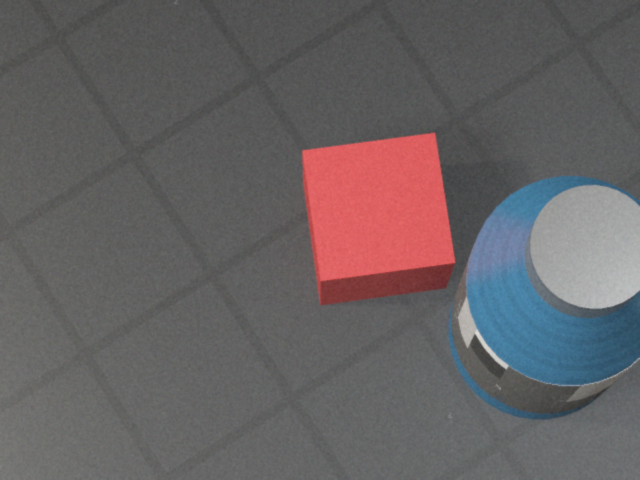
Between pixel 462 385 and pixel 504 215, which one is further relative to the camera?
pixel 462 385

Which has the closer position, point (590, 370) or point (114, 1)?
point (590, 370)

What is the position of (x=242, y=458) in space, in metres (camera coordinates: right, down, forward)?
(-0.023, 0.064, 0.576)

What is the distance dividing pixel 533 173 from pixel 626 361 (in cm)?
11.1

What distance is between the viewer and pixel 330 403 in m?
0.580

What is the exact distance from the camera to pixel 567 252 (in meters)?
0.467

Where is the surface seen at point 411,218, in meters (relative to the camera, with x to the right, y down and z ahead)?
(0.026, -0.006, 0.553)

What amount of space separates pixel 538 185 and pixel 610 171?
0.313ft

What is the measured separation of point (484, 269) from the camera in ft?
1.632

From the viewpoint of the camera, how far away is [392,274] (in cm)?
55.4

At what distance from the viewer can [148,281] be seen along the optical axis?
0.587m

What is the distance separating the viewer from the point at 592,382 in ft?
1.666

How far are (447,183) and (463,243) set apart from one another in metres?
0.019

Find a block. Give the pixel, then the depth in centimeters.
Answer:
(377, 219), 55.3 centimeters

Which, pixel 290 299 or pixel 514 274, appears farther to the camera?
pixel 290 299

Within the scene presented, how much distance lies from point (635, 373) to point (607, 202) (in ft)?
0.409

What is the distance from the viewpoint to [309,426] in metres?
0.578

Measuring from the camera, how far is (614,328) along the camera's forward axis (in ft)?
1.591
